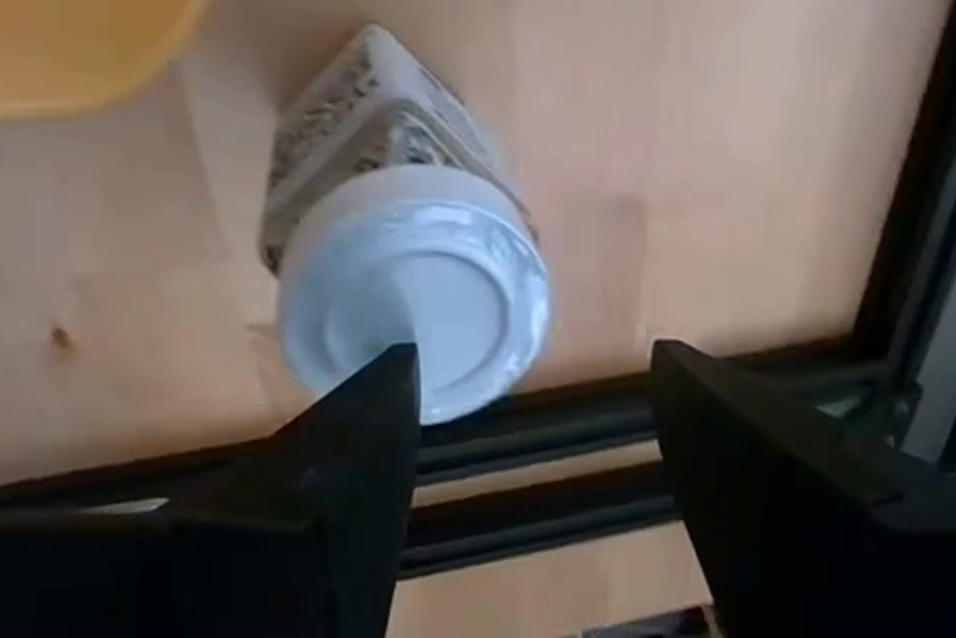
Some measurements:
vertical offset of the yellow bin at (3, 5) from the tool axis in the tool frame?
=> The gripper should go 5.8 centimetres up.
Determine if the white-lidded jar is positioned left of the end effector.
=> Yes
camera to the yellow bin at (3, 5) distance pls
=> Approximately 15.3 centimetres.
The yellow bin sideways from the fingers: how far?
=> It comes to 11.7 centimetres left.
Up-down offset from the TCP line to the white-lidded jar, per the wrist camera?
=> You need 2.0 centimetres up.
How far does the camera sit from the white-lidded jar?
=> I'd say 11.0 centimetres.
